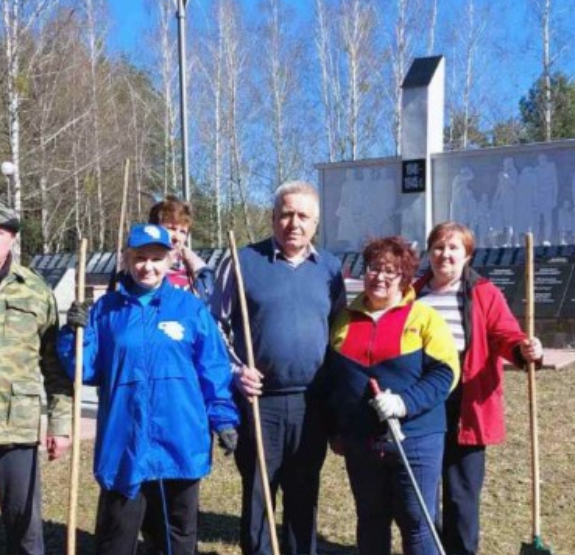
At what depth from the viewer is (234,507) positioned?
5298 mm

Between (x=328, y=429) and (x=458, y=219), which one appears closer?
(x=328, y=429)

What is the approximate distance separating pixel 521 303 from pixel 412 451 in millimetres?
8835

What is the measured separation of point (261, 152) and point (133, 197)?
5.70 meters

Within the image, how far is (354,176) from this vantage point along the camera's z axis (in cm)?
2360

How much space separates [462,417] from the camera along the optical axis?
3896 mm

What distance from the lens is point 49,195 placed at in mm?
30885

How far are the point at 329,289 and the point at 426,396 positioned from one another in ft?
1.96

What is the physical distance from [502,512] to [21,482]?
9.66 ft

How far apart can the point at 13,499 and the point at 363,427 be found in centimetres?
139

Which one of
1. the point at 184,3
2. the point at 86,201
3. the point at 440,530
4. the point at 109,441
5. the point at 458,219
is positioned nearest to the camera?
the point at 109,441

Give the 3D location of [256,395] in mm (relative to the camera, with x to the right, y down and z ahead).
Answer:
(-123, 455, 3438)

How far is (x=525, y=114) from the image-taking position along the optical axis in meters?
43.3

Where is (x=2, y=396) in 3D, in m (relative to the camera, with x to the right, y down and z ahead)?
(-1.07, 0.45, 3.26)

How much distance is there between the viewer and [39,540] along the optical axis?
3478 mm

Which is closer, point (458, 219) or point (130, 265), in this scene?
point (130, 265)

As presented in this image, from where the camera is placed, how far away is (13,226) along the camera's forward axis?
3298 mm

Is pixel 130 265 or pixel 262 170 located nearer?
pixel 130 265

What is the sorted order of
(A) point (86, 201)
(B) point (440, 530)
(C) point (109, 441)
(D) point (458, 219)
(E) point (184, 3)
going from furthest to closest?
(A) point (86, 201) → (D) point (458, 219) → (E) point (184, 3) → (B) point (440, 530) → (C) point (109, 441)

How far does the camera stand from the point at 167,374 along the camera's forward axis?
11.0 feet

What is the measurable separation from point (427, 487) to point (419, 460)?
4.7 inches

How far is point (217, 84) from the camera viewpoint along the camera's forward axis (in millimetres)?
34078

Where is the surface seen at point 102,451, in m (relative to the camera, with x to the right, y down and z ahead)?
(-0.72, 0.67, 3.38)
